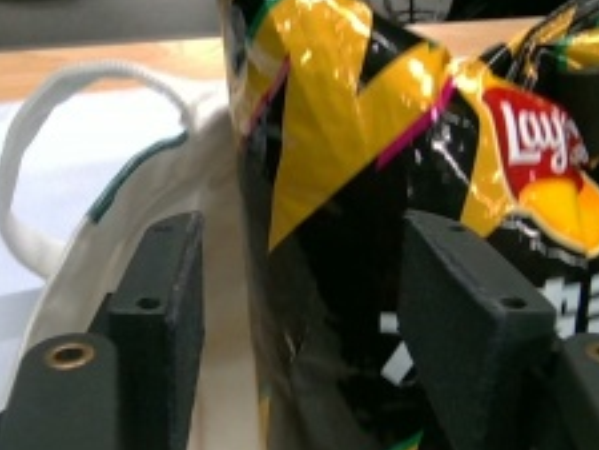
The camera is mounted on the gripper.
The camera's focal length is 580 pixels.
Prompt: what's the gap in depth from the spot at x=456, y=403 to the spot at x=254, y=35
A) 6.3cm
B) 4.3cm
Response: B

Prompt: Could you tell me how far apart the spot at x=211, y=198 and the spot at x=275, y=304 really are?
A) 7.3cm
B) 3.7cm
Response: A

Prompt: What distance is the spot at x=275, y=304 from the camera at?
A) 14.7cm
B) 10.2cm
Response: A

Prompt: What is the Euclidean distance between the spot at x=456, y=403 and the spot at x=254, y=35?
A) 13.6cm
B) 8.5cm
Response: B

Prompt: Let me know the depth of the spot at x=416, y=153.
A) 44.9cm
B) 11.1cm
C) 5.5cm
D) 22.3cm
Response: B

